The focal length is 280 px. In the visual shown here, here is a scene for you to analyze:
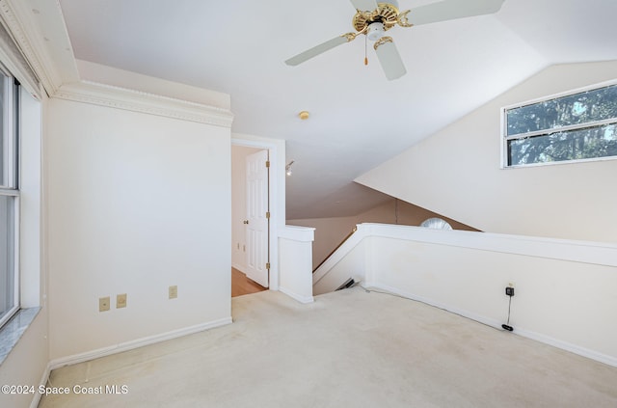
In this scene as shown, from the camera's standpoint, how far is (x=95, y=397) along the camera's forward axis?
1750 mm

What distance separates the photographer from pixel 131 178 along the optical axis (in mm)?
2312

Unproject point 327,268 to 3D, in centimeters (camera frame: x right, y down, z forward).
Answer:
(33, 114, 496)

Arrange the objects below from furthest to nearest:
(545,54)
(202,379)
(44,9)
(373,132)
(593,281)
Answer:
1. (373,132)
2. (545,54)
3. (593,281)
4. (202,379)
5. (44,9)

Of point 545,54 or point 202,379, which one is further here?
point 545,54

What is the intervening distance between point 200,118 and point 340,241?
5.76 metres

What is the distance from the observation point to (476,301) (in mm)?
3000

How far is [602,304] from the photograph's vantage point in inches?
89.2

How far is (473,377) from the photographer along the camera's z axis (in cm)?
197

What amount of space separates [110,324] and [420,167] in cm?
428

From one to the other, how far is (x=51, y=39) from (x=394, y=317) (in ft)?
11.2

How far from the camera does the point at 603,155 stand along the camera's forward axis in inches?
110

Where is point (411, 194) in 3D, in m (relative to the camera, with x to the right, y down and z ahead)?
(1.67, -0.16, 4.56)

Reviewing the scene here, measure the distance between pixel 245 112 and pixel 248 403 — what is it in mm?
2723

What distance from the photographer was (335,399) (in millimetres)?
1739

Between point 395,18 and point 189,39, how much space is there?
5.12ft

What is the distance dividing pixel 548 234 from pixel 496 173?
0.89 metres

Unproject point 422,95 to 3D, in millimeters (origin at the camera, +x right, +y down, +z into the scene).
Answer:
(1351, -1277, 3326)

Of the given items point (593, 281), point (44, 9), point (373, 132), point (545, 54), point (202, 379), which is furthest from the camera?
point (373, 132)

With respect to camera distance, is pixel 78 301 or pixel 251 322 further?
pixel 251 322

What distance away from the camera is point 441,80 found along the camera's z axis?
3.10 m

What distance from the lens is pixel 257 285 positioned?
4.17 m

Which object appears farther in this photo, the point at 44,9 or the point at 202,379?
the point at 202,379
